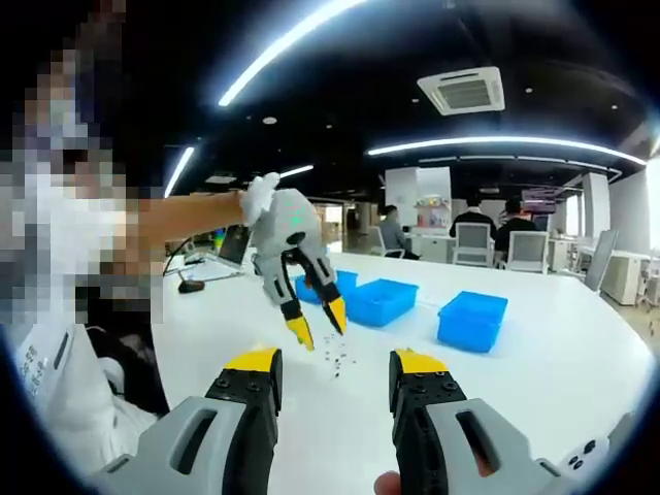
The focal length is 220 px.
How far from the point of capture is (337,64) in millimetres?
1703

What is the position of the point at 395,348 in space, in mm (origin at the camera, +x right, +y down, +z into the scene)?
(107, 175, 348)

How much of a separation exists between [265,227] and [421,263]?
3.358 feet

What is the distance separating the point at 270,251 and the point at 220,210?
12.2 cm

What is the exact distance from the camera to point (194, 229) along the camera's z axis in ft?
0.89

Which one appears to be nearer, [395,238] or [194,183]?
[395,238]

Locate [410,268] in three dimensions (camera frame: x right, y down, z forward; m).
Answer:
(0.358, 0.091, 0.987)

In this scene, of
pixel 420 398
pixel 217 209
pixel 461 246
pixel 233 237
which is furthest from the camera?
pixel 461 246

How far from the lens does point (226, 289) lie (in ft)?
2.22

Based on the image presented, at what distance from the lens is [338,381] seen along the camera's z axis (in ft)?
0.88

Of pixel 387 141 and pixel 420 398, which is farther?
pixel 387 141

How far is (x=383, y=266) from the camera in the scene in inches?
41.45

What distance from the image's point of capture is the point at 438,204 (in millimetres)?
3785

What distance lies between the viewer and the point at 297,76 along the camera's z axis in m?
1.91

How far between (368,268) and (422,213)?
3454 mm

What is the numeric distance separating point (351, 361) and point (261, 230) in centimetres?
24.5

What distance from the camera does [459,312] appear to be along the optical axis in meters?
0.44
